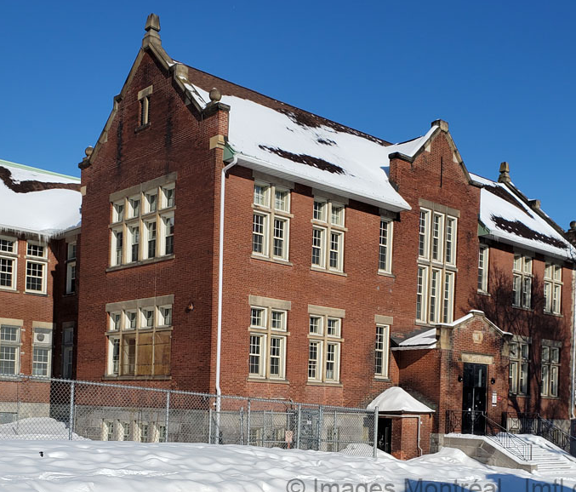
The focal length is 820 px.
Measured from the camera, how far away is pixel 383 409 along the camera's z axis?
93.7ft

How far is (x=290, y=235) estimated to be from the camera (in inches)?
1098

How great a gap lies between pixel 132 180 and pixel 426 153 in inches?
462

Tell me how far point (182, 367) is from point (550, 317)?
2080 centimetres

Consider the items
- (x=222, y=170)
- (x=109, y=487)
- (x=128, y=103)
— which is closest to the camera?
(x=109, y=487)

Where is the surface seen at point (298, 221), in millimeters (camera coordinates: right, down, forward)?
(351, -833, 28100)

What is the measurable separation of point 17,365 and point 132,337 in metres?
8.58

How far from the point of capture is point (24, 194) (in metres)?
38.5

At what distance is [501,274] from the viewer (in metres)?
36.9

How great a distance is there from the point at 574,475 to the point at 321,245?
11.5 meters

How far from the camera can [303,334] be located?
28.2 m

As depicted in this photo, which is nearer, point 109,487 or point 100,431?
point 109,487

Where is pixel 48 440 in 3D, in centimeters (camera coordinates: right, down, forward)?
(-542, 439, 1863)

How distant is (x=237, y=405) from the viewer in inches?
1009

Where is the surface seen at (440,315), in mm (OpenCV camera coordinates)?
(6201, 2823, 33311)

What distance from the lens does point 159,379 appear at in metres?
27.4

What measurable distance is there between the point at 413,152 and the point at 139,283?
38.9 feet

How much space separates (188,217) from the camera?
27107 mm

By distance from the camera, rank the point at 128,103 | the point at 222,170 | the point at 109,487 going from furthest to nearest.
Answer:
1. the point at 128,103
2. the point at 222,170
3. the point at 109,487

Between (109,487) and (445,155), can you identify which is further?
(445,155)

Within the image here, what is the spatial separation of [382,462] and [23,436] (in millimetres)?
13892

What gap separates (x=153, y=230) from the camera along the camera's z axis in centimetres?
2897

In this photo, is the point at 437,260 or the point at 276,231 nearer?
the point at 276,231
